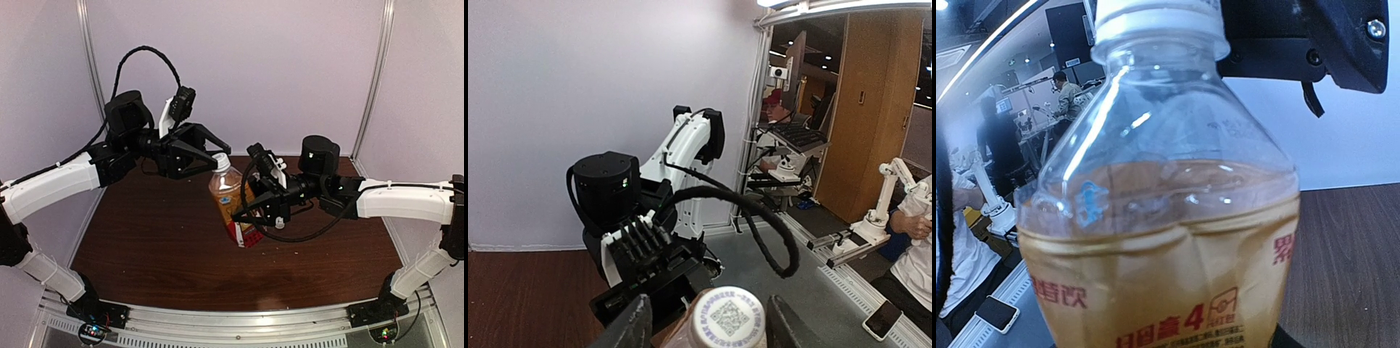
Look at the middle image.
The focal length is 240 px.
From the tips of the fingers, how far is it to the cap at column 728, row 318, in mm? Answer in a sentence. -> The straight-line distance between the gripper tips and the cap at column 728, row 318 is 15 millimetres.
